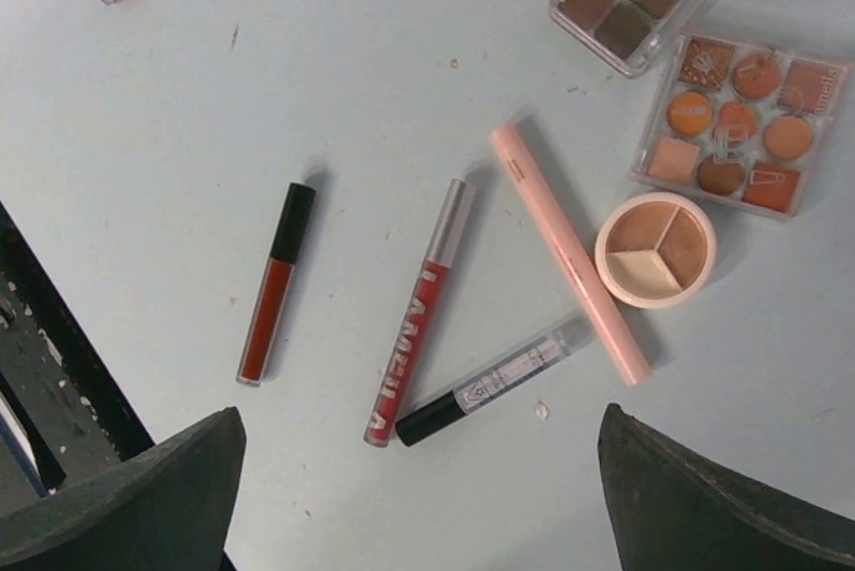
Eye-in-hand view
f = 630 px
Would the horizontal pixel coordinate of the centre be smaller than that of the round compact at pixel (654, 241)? yes
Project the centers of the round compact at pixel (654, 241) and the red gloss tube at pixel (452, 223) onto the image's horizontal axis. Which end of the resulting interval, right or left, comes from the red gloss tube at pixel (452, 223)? left
